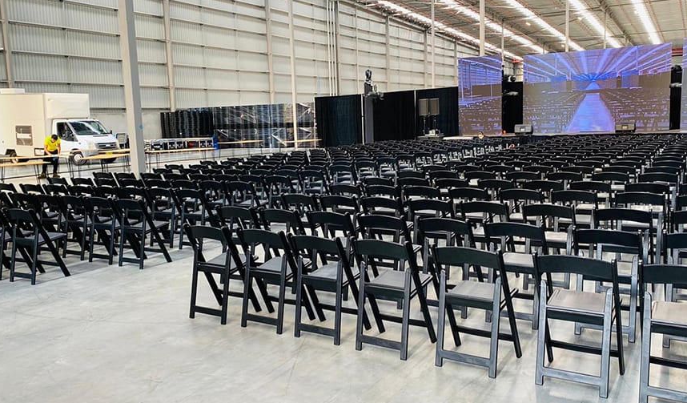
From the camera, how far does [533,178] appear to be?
8.09 metres

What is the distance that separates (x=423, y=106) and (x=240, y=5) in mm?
10314

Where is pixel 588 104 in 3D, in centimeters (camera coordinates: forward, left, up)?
(2242, -931, 368)

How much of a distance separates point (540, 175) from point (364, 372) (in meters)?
5.53

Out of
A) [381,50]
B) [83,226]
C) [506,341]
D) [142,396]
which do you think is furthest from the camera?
[381,50]

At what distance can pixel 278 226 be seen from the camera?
851 cm

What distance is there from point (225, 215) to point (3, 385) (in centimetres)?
253

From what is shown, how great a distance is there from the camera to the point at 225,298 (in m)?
4.38

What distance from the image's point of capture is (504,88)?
935 inches

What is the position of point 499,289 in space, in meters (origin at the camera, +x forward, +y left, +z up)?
(3.39, -0.89, -0.51)

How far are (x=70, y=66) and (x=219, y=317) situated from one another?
20982mm

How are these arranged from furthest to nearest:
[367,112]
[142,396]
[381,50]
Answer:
[381,50]
[367,112]
[142,396]

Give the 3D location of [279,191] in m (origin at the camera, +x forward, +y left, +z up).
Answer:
(9.72, 1.05, 0.17)

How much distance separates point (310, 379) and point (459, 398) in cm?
86

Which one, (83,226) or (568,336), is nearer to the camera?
(568,336)

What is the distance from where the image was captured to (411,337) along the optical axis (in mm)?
4031

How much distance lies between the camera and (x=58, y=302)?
507cm

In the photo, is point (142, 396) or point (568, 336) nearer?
point (142, 396)

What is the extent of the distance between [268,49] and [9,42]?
39.1ft

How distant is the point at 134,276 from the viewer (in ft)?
19.3

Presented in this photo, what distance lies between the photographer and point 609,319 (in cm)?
307

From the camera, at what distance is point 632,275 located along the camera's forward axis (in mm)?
3725

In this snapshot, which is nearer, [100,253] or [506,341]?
[506,341]
